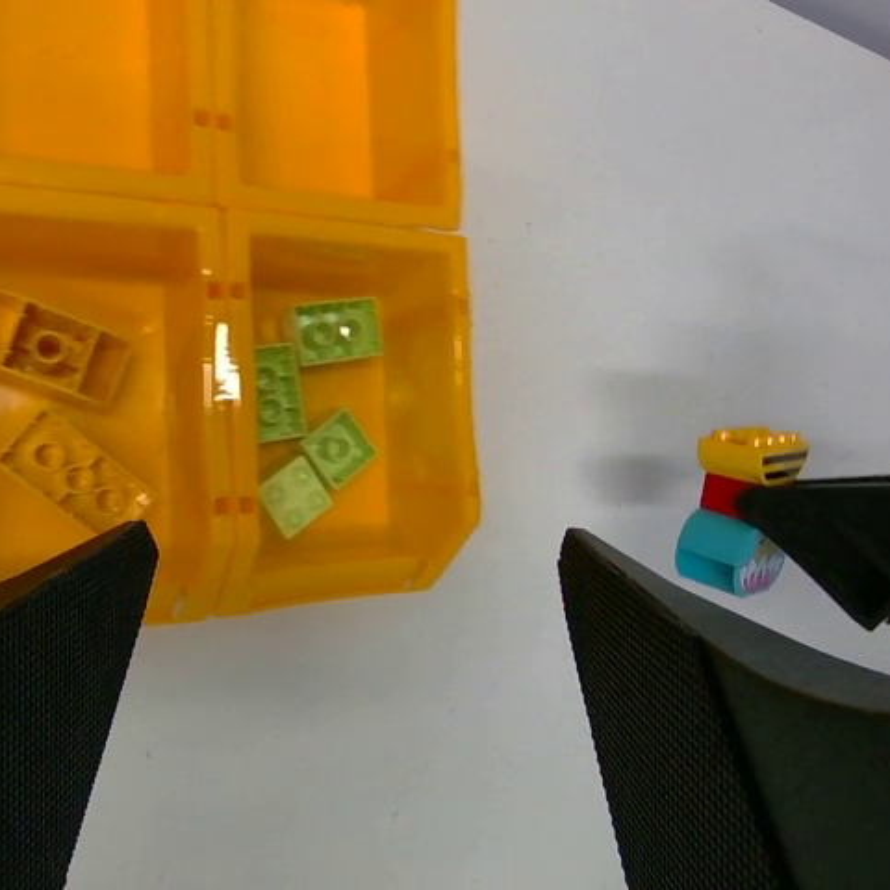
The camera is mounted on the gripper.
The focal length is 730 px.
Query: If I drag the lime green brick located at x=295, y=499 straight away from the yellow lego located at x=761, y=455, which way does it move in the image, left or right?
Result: left
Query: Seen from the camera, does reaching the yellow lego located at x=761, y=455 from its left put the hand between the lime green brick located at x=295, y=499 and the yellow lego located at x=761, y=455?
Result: yes
